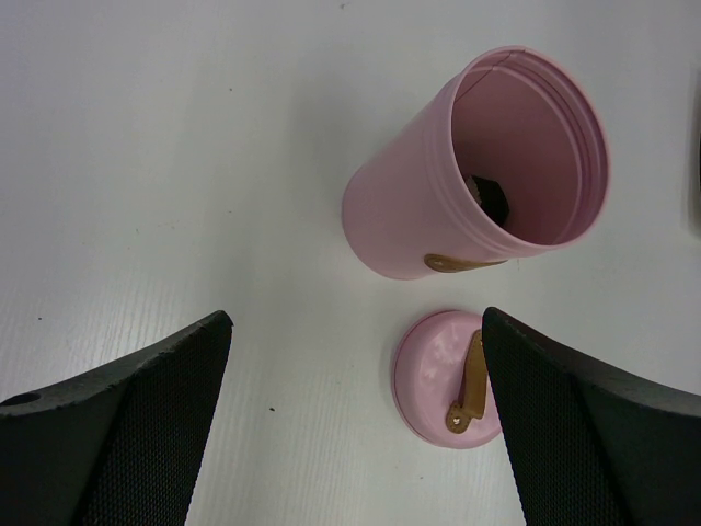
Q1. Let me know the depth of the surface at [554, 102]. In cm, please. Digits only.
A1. 24.4

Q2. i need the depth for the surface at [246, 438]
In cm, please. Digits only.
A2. 29.4

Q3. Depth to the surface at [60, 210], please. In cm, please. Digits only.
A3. 27.5

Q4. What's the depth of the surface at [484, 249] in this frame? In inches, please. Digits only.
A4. 8.8

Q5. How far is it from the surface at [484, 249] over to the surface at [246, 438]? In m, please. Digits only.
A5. 0.204

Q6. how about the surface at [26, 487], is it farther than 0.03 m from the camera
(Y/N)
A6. Y

